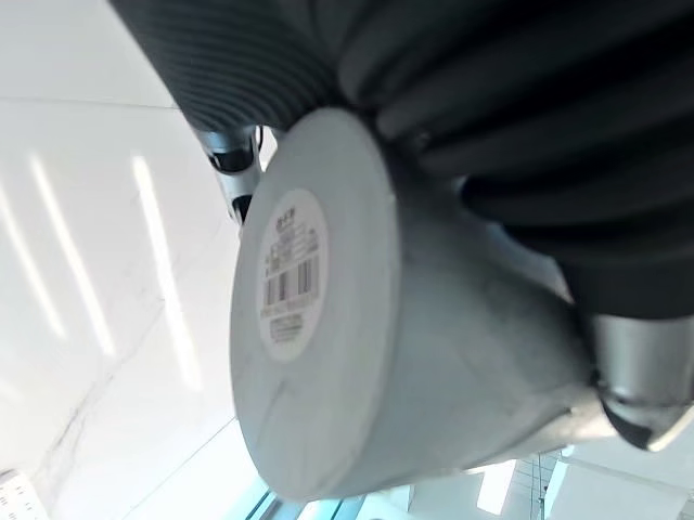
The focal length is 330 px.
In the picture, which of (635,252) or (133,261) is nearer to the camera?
(635,252)

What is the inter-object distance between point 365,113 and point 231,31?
0.032m

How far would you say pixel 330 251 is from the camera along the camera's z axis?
6.7cm

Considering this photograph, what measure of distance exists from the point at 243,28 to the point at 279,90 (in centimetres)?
1.4

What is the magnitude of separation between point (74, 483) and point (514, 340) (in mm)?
948

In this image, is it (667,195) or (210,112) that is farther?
(210,112)

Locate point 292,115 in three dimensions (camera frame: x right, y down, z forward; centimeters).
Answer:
(-1.7, -3.9, 8.4)

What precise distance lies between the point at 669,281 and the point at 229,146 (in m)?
0.117

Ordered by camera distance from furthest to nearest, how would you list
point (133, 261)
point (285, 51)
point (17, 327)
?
point (133, 261) → point (17, 327) → point (285, 51)

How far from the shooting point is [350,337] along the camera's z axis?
62 millimetres

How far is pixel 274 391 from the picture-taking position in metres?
0.080

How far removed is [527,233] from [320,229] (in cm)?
4.0

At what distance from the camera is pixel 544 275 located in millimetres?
69

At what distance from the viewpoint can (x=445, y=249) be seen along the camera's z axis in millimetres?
59

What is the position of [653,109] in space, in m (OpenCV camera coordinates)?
(0.036, -0.019, 0.040)

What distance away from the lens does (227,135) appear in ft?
0.329

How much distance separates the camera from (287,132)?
0.284 ft

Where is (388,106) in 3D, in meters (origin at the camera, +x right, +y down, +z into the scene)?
(0.005, -0.028, 0.056)

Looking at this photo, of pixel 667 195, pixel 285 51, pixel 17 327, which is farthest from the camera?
pixel 17 327

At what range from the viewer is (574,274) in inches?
2.43

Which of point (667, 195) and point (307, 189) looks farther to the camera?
point (307, 189)

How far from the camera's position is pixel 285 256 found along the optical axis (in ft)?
0.261
